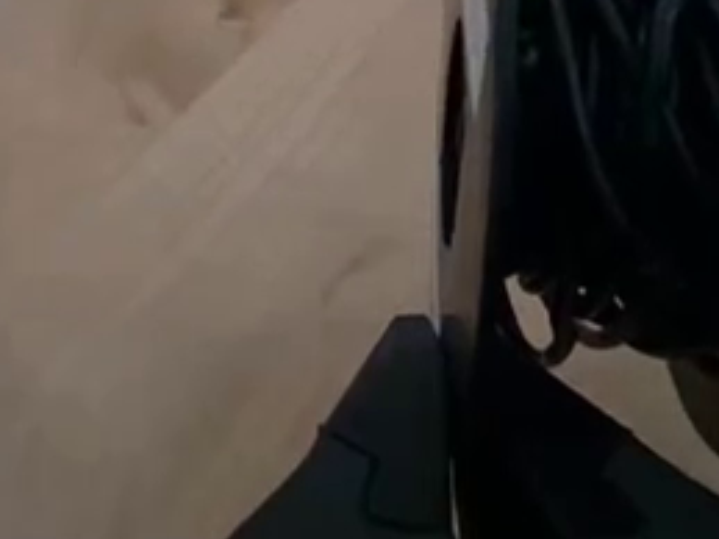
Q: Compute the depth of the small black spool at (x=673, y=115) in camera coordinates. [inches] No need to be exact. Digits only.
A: 3
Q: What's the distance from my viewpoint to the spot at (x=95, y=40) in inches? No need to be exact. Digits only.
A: 7
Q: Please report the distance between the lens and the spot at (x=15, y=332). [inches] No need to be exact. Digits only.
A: 6
